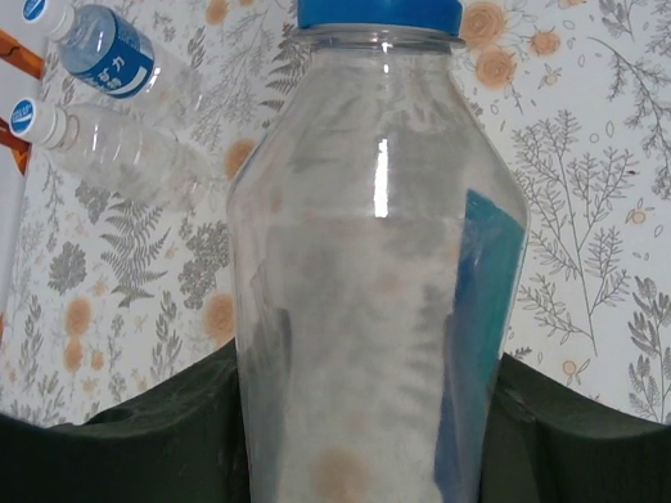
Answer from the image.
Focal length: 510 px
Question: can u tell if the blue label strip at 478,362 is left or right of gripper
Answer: Hmm, right.

